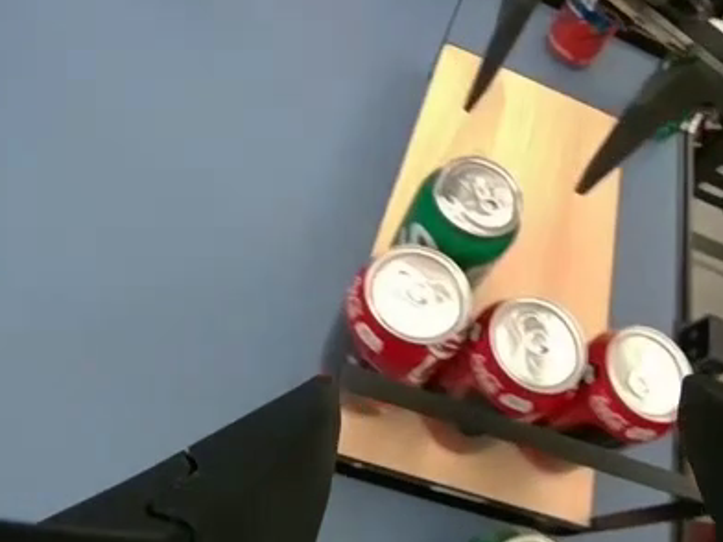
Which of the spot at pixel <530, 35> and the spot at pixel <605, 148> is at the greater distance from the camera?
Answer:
The spot at pixel <530, 35>
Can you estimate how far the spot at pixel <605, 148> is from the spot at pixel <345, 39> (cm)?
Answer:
Approximately 38.8 cm
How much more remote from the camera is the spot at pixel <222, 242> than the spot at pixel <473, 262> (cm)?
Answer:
Approximately 14.0 cm
